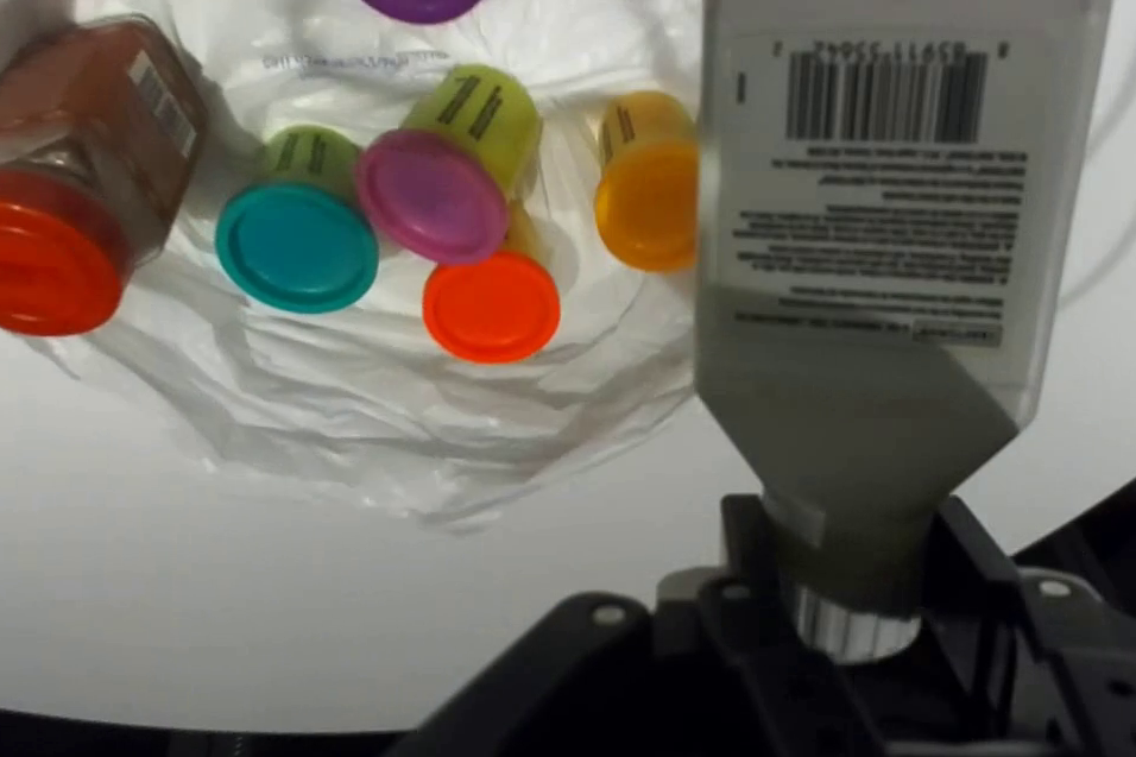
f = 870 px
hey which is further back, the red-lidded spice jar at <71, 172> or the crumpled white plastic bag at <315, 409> the crumpled white plastic bag
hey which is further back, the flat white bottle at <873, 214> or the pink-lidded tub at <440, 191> the pink-lidded tub
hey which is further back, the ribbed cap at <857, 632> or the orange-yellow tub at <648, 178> the orange-yellow tub
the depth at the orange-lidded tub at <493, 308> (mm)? about 332 mm
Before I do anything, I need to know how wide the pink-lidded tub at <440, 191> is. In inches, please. about 1.8 in
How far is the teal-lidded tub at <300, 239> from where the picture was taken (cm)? about 29.3 cm
